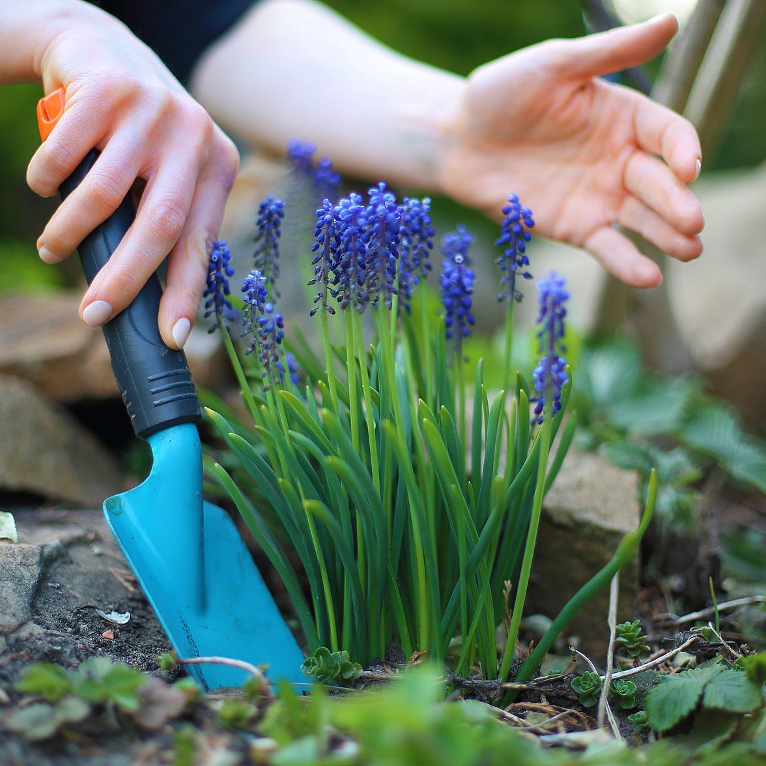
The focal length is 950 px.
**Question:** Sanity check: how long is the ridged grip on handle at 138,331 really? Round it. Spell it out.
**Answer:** twelve centimetres

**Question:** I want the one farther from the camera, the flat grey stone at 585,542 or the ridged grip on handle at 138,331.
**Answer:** the flat grey stone

